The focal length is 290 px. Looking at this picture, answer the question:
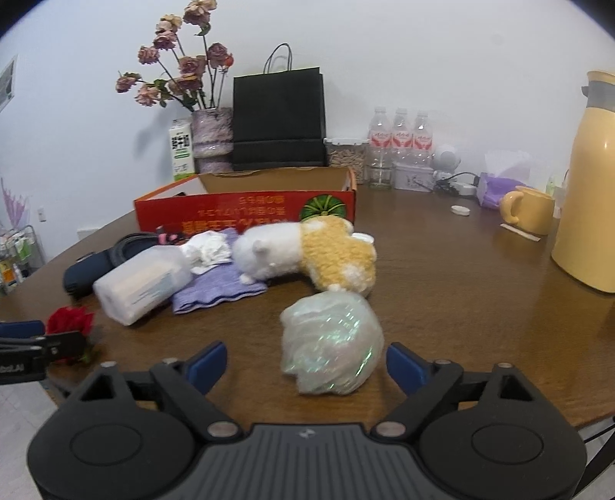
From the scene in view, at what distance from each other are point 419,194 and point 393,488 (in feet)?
2.30

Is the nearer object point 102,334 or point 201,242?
point 102,334

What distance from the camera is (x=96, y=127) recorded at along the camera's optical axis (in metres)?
0.84

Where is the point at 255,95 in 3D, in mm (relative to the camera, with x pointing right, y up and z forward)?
(-147, 501, 662)

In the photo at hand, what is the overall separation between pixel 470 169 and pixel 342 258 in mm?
776

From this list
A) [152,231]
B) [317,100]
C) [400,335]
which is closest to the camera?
[400,335]

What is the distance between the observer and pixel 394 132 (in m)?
0.71

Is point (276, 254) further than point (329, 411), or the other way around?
point (276, 254)

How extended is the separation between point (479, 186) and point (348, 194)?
1.612 feet

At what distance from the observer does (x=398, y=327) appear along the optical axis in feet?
0.73

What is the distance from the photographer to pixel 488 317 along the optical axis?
0.739 ft

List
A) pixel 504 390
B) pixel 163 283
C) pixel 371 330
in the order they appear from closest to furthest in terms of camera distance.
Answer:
pixel 504 390, pixel 371 330, pixel 163 283

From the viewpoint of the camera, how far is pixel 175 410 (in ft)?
0.21

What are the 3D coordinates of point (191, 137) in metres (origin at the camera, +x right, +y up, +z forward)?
(-0.360, 0.434, 0.753)

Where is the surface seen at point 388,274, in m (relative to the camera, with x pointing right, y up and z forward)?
(0.085, 0.004, 0.298)

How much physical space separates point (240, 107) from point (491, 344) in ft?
2.60

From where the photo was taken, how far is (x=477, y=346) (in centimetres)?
19.6

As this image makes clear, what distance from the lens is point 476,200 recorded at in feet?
2.04

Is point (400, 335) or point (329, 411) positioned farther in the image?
point (400, 335)

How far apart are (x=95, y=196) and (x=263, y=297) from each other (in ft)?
4.10

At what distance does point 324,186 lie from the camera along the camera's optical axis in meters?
0.55

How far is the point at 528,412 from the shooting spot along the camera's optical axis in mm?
51

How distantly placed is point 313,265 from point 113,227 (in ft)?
1.71
